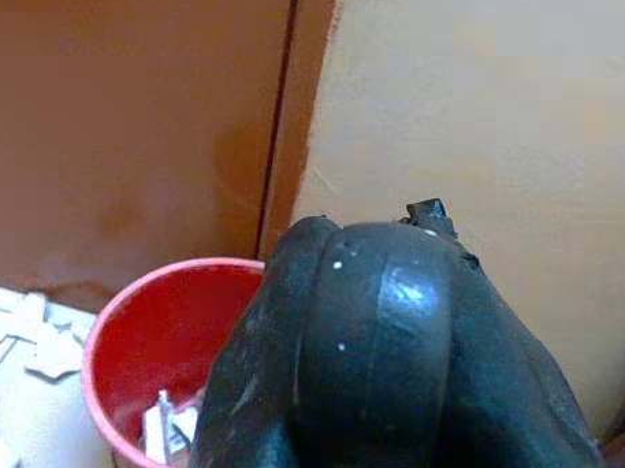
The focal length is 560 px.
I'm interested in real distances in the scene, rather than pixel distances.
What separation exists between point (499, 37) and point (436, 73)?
0.063 metres

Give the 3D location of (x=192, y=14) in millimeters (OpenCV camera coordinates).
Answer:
(-113, -207, 510)

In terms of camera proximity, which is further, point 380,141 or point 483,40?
point 380,141

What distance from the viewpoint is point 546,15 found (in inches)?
17.57

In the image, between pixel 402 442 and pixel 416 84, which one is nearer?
pixel 402 442

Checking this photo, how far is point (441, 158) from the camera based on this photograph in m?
0.564

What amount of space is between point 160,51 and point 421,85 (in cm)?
26.0

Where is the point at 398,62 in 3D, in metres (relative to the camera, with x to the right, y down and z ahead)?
(0.080, -0.160, 0.505)

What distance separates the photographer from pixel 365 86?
0.529 metres

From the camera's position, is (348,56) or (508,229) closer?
(348,56)

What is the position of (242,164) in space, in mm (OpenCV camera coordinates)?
(-79, -79, 627)

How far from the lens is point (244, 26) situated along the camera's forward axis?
507 mm

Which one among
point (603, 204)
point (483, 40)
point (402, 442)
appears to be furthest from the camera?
point (603, 204)

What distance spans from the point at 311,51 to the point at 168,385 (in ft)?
1.622

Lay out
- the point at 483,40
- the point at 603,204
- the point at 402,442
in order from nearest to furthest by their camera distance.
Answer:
the point at 402,442
the point at 483,40
the point at 603,204

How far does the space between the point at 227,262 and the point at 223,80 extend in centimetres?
22.8

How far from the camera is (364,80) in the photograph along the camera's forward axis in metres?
0.525

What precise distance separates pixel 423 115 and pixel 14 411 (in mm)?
687

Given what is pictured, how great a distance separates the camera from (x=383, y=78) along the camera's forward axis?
519 millimetres

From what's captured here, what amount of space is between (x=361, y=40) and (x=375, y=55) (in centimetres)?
1.9

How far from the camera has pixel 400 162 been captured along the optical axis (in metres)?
0.578

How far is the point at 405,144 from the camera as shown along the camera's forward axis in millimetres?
563

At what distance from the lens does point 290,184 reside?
62.9 centimetres
